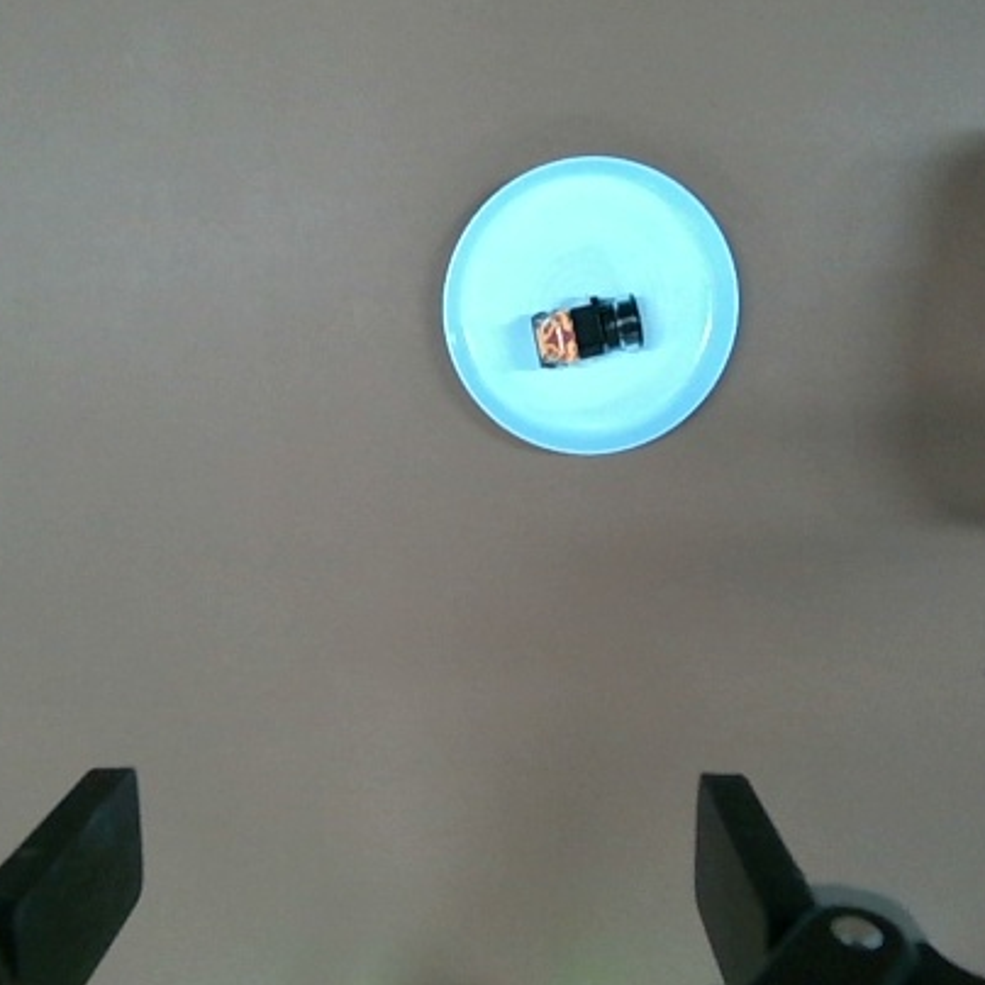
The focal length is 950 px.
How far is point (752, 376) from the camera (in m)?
0.619
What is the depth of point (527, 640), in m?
0.655
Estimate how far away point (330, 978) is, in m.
0.706
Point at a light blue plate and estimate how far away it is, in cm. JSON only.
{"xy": [581, 227], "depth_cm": 59.9}
